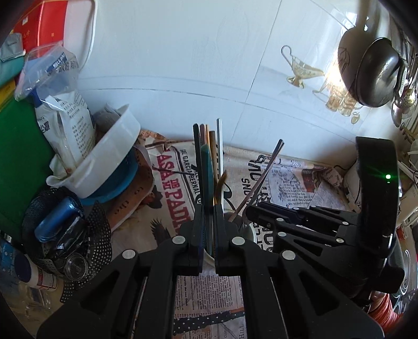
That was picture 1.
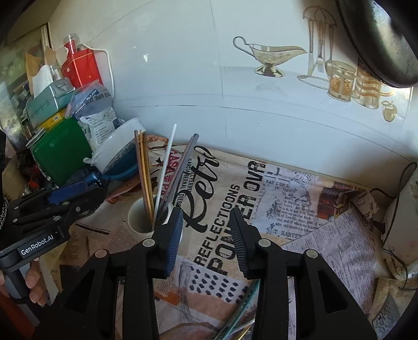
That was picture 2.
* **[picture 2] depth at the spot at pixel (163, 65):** 312 mm
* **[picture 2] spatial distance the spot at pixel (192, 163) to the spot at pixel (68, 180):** 409 mm
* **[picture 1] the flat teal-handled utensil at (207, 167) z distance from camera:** 129 mm
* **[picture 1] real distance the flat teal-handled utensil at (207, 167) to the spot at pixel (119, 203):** 231 mm
